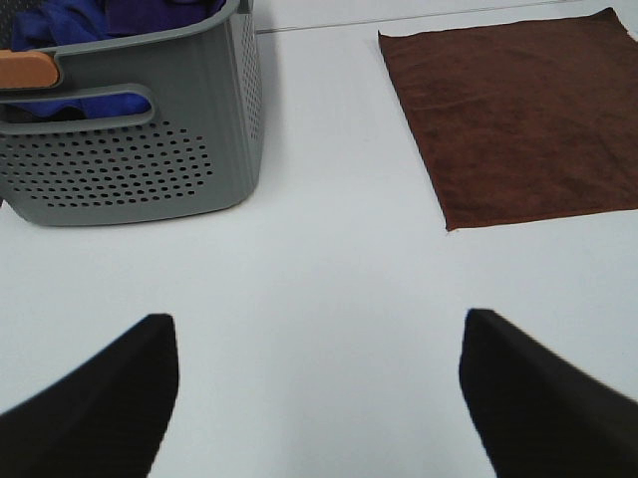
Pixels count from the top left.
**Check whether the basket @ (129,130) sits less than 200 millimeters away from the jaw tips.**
Nope

